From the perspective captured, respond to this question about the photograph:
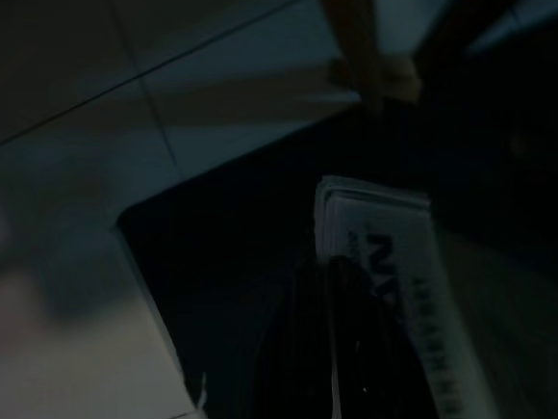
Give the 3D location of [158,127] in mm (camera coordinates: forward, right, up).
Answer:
(668, -204, 138)

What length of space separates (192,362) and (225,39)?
53.4 centimetres

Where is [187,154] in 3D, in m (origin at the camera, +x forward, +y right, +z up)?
(0.660, -0.153, 0.091)

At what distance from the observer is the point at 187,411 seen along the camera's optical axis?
0.617 m

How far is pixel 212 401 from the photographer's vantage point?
61.7cm

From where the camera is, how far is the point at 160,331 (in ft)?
2.090

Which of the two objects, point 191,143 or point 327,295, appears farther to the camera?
point 191,143

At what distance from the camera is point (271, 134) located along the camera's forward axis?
645 millimetres

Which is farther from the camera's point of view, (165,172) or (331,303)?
(165,172)

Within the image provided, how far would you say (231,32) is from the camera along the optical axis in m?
0.663

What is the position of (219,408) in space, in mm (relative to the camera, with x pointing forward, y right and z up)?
(614, -94, -316)

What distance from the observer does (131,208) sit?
0.665 meters

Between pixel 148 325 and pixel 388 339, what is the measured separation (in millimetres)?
628

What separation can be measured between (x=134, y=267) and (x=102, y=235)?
78 mm

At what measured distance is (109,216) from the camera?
2.171 feet

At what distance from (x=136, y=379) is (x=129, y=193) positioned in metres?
0.303

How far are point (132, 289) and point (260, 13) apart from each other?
50.3 cm

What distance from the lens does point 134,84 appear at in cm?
67.7

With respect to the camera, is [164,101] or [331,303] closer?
[331,303]

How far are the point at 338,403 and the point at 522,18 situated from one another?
0.737 metres

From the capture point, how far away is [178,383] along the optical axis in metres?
0.625
